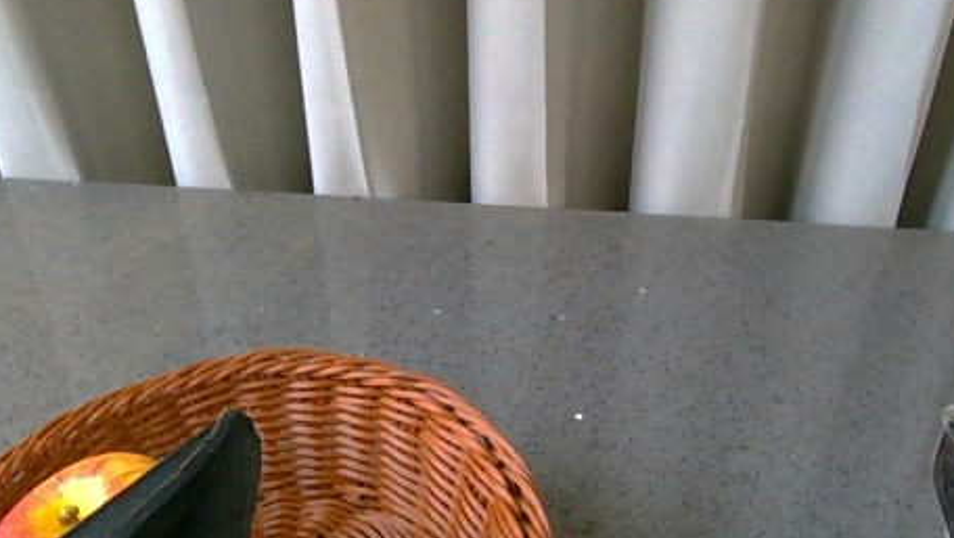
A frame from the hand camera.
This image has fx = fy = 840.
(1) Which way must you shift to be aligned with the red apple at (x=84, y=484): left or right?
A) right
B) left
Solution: B
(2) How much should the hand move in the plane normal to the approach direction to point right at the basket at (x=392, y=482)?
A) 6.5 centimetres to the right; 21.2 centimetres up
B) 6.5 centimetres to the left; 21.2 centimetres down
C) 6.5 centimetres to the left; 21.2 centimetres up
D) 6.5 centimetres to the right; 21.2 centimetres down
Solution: B
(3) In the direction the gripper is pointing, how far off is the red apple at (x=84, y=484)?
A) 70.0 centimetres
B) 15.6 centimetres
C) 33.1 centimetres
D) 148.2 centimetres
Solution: B
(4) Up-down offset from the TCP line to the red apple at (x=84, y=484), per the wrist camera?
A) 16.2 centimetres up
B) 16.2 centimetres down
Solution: B
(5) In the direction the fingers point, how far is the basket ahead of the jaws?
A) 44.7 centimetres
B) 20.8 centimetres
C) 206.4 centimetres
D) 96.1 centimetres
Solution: B
